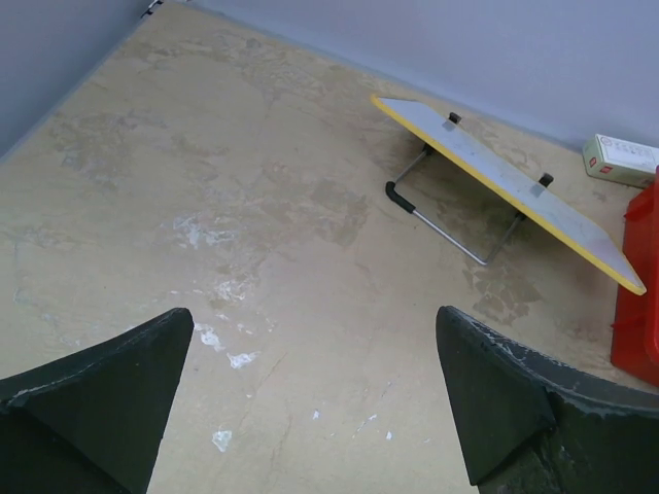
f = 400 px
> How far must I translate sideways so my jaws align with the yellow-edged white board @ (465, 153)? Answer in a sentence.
With respect to the gripper tips, the lateral displacement of the yellow-edged white board is 141 millimetres to the right.
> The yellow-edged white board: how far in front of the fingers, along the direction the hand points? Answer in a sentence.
The forward distance from the fingertips along the gripper's axis to the yellow-edged white board is 257 millimetres.
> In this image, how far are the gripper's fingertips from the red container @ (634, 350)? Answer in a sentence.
From the end effector fingertips to the red container it is 430 millimetres.
